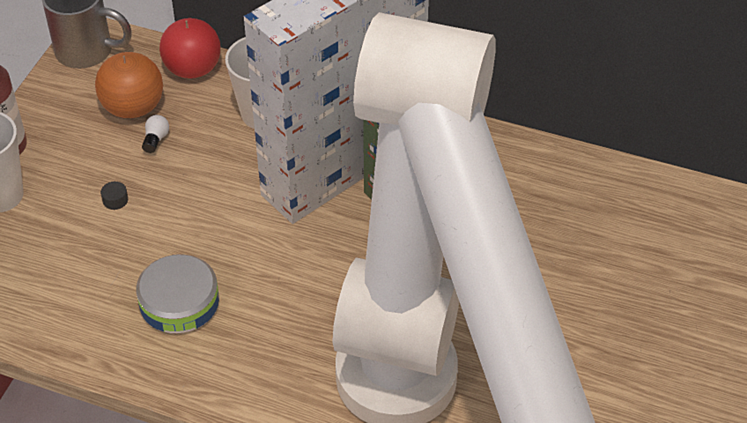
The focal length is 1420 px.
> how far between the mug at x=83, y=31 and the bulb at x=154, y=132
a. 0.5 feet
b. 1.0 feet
a
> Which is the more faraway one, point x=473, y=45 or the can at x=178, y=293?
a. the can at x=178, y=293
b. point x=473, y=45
a
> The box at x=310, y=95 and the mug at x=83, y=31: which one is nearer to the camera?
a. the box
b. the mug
a
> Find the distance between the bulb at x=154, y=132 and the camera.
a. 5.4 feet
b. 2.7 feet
a
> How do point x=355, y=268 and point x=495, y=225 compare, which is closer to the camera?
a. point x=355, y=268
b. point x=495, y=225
b
